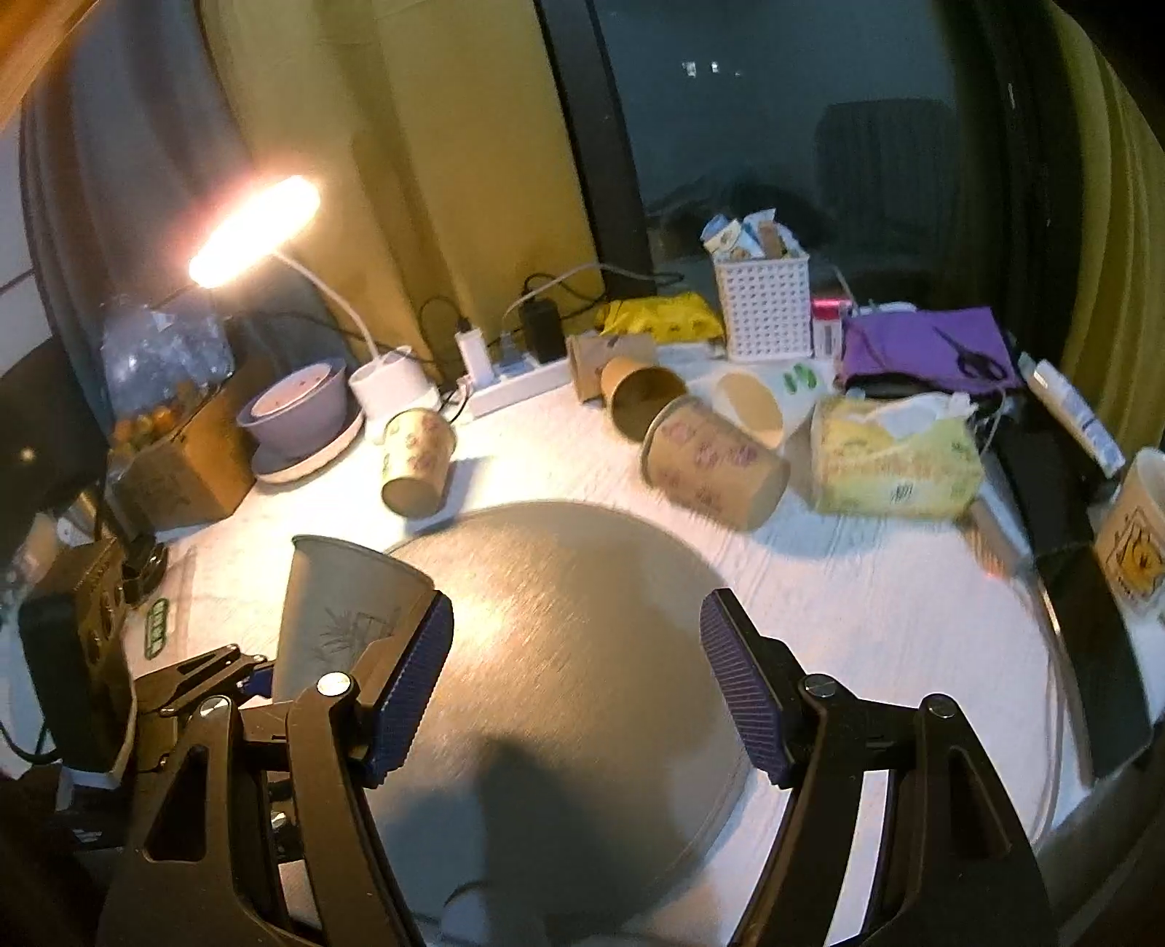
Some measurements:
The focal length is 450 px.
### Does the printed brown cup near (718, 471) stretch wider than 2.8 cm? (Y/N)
Y

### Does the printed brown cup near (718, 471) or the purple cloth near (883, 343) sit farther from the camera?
Farther: the purple cloth

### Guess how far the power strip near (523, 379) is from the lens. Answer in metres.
It's about 0.498 m away.

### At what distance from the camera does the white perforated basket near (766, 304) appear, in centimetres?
Around 41.1 cm.

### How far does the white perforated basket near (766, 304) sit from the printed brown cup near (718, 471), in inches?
Somewhere around 10.0 in.

